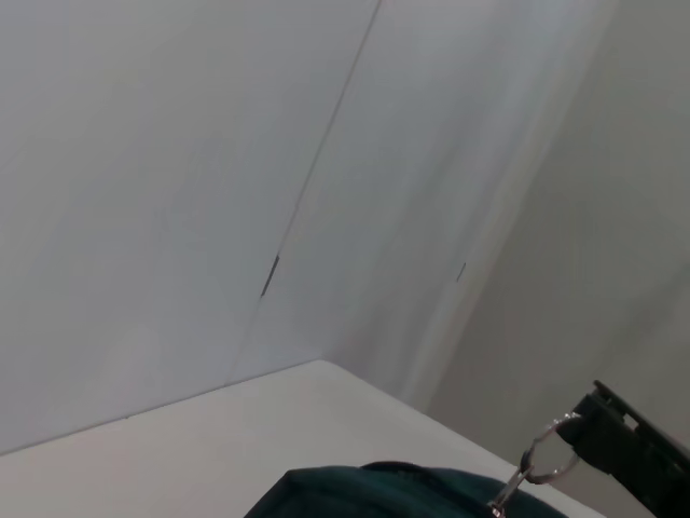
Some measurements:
Operator: What is the range offset of the spot at 154,355 behind the spot at 133,239 in cm? Just the number.
Robot: 8.4
Operator: How far is the spot at 356,297 from me, looking through this camera in cm? Just the number.
Robot: 85.6
Operator: Along the viewing direction, how far away is the spot at 118,488 in cm? Just the number.
Robot: 44.3
